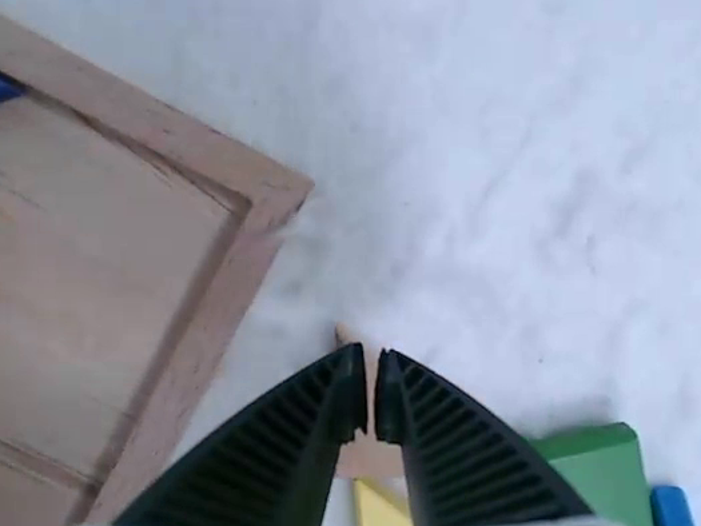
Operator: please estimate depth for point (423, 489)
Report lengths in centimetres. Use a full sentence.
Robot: Measured from the camera, point (423, 489) is 8.8 cm away.
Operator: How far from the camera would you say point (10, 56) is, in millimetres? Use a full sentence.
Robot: Point (10, 56) appears at a camera distance of 124 mm.
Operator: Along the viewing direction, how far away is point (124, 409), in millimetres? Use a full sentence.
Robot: Point (124, 409) appears at a camera distance of 140 mm.
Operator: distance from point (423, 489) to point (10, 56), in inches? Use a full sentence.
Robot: The segment joining point (423, 489) and point (10, 56) has a length of 4.4 in.
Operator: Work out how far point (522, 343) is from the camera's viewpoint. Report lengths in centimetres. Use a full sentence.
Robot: The range from the camera to point (522, 343) is 14.0 cm.
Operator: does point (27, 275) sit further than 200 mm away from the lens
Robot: Nope.
